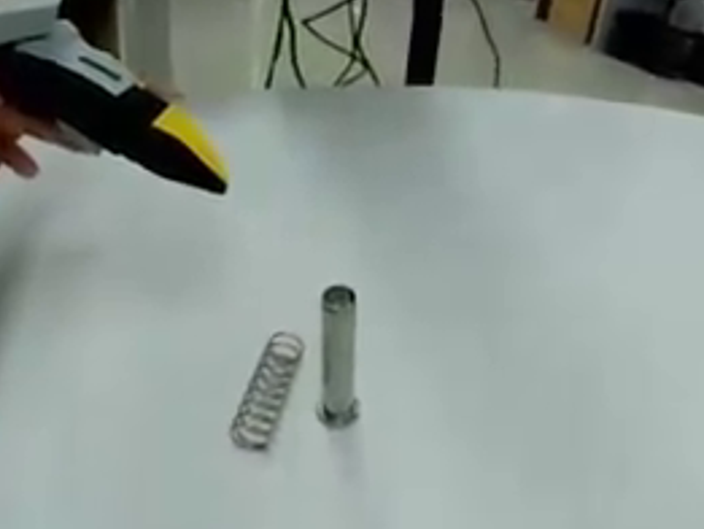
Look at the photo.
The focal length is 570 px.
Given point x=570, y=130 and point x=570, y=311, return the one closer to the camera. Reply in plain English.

Point x=570, y=311 is nearer the lens.

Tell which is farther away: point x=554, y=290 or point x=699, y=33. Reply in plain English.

Point x=699, y=33, by depth.

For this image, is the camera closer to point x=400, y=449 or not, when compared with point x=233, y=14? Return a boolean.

true

